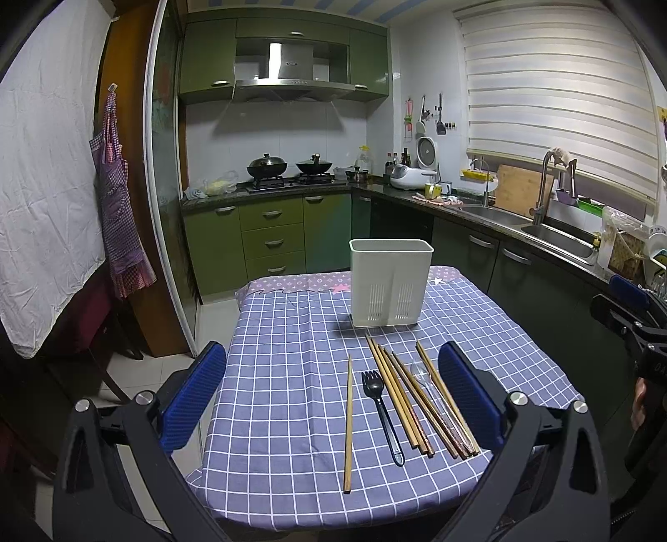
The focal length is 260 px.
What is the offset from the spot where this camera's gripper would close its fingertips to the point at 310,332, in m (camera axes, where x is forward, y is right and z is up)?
(0.343, -0.038, -0.078)

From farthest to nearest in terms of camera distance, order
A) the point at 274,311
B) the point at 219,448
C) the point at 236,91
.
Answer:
the point at 236,91 > the point at 274,311 > the point at 219,448

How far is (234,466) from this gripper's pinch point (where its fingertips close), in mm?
250

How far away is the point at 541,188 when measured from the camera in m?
0.920

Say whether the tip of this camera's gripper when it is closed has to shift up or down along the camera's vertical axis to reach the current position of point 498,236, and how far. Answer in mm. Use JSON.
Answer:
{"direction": "up", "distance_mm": 181}

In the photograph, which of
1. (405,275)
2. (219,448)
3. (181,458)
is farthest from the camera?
(181,458)

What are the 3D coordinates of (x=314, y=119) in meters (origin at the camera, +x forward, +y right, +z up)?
(2.073, -0.148, 1.427)

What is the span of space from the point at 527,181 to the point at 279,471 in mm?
1650

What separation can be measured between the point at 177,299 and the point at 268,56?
1.905 meters

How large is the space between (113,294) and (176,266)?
43.4 cm

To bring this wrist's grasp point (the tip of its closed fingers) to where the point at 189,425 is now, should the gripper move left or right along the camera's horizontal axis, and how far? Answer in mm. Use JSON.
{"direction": "left", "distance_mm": 53}

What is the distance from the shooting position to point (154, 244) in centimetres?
104.5

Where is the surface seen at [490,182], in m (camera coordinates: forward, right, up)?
(1.324, 1.008, 0.570)

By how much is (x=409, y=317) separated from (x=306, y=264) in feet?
5.349

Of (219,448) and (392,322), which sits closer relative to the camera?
(219,448)

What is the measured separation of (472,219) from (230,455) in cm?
115.4

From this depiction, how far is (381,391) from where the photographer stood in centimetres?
34.2

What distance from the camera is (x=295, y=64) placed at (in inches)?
60.93

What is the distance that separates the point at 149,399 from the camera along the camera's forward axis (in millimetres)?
62

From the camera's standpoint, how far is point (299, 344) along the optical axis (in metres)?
0.445

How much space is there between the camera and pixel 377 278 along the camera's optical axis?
1.435 feet

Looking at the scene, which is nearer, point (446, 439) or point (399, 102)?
point (446, 439)

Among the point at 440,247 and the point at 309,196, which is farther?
the point at 309,196

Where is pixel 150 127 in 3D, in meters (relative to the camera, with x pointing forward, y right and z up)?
(0.783, -0.795, 0.641)

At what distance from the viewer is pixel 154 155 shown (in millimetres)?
976

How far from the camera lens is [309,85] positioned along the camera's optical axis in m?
1.541

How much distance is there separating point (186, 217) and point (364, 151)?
5.807 feet
